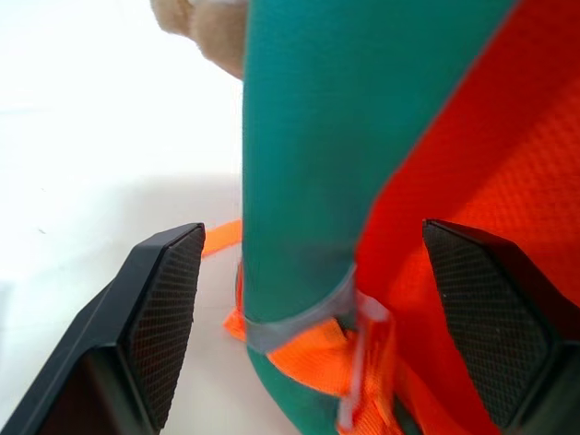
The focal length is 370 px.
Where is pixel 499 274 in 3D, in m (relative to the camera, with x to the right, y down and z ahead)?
(0.041, 0.011, 0.070)

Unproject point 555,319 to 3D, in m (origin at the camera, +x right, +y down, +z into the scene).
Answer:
(0.044, 0.017, 0.060)

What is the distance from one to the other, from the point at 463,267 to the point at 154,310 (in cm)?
6.7

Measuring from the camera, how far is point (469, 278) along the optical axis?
0.081 metres

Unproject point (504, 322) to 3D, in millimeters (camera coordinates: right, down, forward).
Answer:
(41, 20, 69)

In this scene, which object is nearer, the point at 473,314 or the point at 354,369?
the point at 473,314

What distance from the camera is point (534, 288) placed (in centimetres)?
6.6

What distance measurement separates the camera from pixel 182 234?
0.087 metres

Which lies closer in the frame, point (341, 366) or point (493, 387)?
point (493, 387)

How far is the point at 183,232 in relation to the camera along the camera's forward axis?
0.089m

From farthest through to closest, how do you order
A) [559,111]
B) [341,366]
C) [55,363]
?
[341,366]
[559,111]
[55,363]

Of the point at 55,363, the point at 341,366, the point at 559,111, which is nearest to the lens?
the point at 55,363

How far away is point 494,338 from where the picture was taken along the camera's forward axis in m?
0.073

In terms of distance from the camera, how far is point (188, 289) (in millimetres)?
89

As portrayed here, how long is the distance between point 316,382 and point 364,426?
0.022 m

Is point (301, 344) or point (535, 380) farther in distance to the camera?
point (301, 344)

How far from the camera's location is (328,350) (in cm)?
12.3

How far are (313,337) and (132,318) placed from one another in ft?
0.245

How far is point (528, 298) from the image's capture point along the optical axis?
0.064 meters

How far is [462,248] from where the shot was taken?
84mm

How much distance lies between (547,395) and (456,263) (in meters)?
0.032

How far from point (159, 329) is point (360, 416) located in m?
0.085

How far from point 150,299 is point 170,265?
12 millimetres
